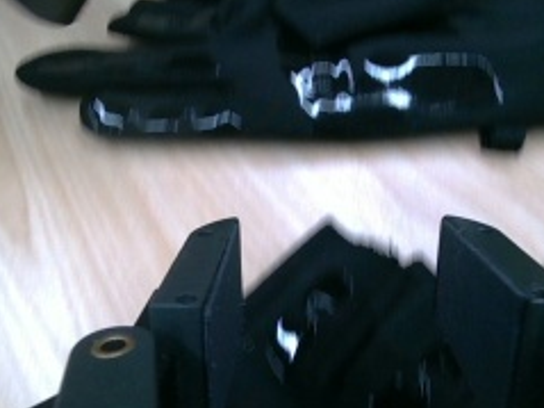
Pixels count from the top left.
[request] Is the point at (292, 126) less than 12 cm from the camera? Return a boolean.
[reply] False
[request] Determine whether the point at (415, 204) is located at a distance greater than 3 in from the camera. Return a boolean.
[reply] True
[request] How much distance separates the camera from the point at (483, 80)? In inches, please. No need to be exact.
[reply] About 7 in
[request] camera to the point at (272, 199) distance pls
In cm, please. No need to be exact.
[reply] About 16 cm
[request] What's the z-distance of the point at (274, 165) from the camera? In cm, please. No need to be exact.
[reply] About 17 cm
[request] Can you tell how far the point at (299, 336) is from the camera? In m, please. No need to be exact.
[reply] About 0.12 m
